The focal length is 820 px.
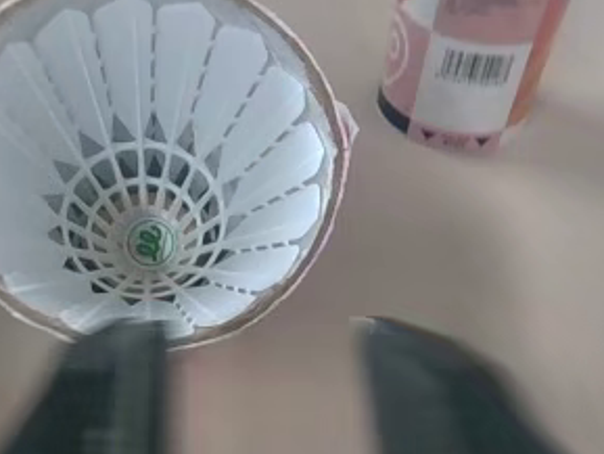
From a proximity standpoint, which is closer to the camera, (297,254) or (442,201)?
(297,254)

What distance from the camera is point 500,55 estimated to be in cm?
32.8

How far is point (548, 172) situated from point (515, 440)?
0.966 ft

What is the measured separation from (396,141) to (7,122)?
0.221 meters

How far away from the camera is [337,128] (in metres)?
0.169

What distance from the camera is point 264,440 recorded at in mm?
245

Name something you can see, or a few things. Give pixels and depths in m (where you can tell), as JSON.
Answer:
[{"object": "round green sticker", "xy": [143, 243]}, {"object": "white feather shuttlecock", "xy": [143, 143]}, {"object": "black barcode", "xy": [475, 65], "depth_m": 0.330}]

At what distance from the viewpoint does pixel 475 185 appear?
34.4 centimetres

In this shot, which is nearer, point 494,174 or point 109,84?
point 109,84

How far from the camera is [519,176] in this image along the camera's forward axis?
350mm

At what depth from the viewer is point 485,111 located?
344 mm

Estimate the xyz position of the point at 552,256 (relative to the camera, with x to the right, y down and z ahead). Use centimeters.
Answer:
(9.2, 1.1, 31.8)

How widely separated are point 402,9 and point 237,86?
0.183m

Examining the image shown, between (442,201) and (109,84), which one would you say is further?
(442,201)

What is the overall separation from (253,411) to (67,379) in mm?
184

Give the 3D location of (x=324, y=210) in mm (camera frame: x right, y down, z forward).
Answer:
(4, -3, 171)

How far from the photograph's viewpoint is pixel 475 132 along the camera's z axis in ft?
1.149

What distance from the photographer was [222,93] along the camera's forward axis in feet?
0.580
